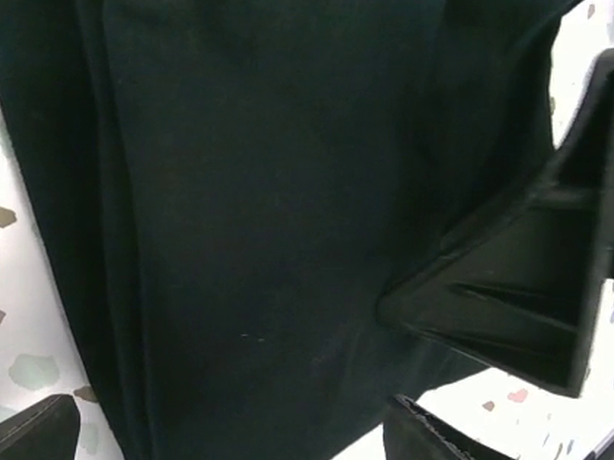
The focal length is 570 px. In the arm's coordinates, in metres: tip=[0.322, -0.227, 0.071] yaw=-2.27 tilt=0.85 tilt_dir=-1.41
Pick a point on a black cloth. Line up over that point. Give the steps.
Black cloth: pixel (252, 139)
Where the gripper would land: (154, 366)
Error right in the image ≈ 0.032 m
Error up in the image ≈ 0.070 m
Image right, in the arm's axes = (cos(yaw), sin(yaw)) = (cos(-2.27), sin(-2.27)) = (-0.644, -0.765)
Image up, in the arm's axes = (-sin(yaw), cos(yaw)) = (0.765, -0.644)
Move = error right × image right + error up × image up = 0.032 × (-0.644, -0.765) + 0.070 × (0.765, -0.644) = (0.033, -0.070) m
New position = tip + move = (0.322, -0.227) + (0.033, -0.070) = (0.355, -0.297) m
Distance to move = √(0.033² + (-0.070)²) = 0.077 m
Lined up before the move (within 0.02 m)? 0.077 ≥ 0.02, so no
